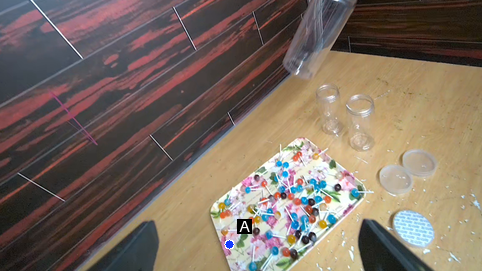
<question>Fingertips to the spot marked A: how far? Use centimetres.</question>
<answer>39.8</answer>
